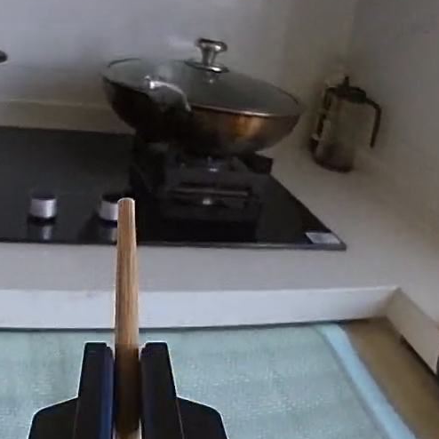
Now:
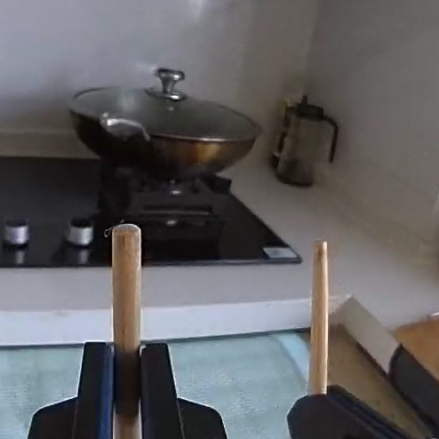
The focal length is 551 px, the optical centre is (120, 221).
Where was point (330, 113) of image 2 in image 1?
[373, 96]
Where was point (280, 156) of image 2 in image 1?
[319, 140]
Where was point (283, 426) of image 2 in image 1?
[321, 425]
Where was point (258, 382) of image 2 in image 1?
[299, 377]
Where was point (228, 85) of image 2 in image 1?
[269, 61]
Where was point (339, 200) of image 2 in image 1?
[381, 187]
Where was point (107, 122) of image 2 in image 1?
[150, 84]
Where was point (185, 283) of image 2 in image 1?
[222, 267]
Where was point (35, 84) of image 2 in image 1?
[66, 54]
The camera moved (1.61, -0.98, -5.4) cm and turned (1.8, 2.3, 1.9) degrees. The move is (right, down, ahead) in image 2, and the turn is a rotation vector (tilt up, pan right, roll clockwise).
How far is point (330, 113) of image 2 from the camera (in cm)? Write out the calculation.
Same point in image 1: (373, 96)
Lens distortion: too large to triangulate
Estimated depth ≈ 113.2 cm
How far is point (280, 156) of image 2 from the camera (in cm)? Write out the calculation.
Same point in image 1: (319, 140)
Lens distortion: too large to triangulate
Estimated depth ≈ 119.8 cm
